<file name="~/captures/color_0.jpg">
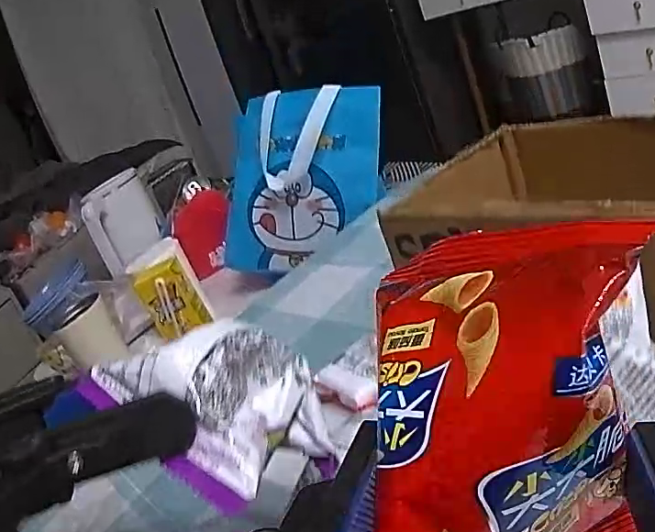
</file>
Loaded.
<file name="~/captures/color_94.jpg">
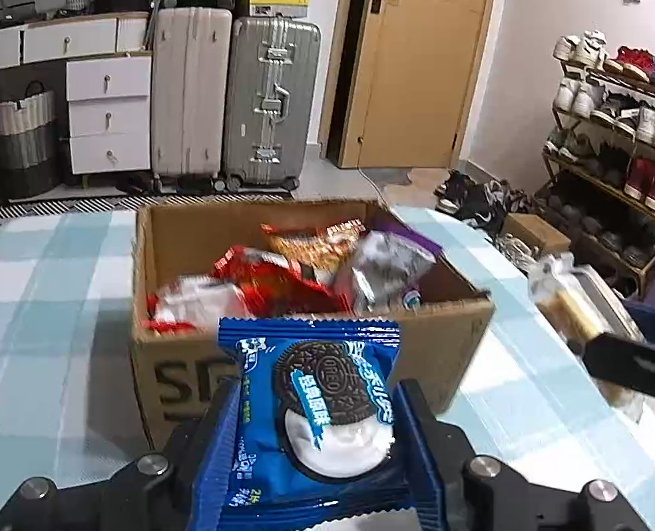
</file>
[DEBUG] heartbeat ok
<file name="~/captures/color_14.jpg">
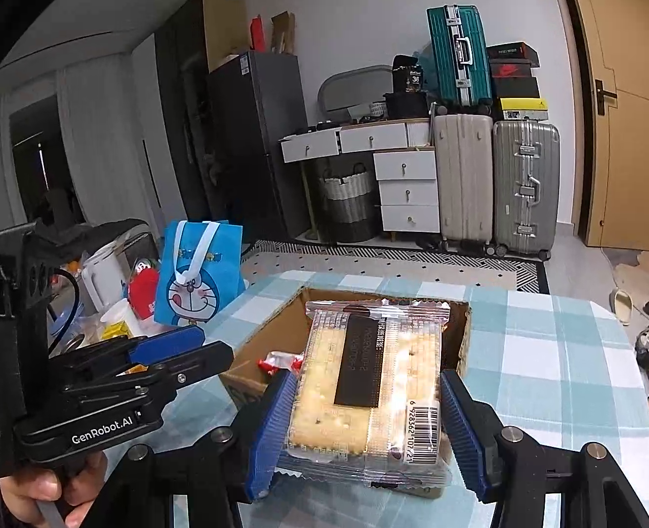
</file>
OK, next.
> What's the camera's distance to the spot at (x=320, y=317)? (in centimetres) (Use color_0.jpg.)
52.4
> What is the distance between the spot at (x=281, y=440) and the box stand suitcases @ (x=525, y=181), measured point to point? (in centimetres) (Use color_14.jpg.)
174.4
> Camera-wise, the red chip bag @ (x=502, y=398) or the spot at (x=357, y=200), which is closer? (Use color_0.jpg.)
red chip bag @ (x=502, y=398)
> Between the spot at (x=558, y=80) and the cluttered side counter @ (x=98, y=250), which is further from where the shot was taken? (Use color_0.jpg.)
spot at (x=558, y=80)
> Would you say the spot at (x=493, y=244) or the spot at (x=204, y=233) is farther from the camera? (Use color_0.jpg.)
spot at (x=204, y=233)
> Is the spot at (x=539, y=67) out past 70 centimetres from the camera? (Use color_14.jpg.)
Yep
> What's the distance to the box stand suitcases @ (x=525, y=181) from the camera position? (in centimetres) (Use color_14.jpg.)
134.5
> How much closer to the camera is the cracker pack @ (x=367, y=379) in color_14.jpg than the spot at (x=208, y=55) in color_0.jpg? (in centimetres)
327.8
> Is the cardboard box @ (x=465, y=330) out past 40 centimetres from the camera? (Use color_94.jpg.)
Nope
